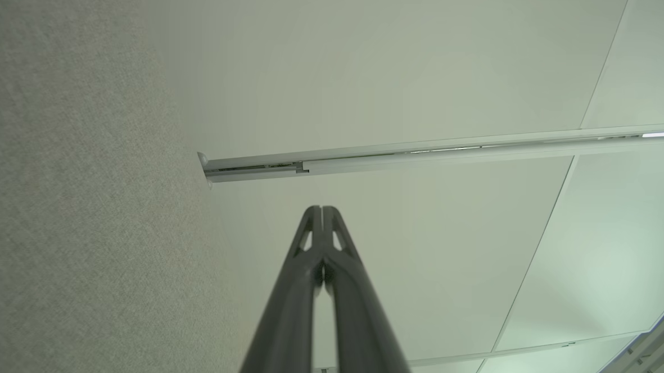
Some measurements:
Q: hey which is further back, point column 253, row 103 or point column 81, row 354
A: Point column 253, row 103
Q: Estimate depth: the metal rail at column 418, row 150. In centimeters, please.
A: 76.2 cm
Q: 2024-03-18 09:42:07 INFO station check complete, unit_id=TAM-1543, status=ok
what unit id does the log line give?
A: the unit id in the log is TAM-1543.
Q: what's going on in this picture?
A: a dark gripper points toward large pale panels with metal strips running between them, next to a speckled grey surface on the left.
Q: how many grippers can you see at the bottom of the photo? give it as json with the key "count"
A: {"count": 1}
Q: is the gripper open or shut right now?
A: it looks closed
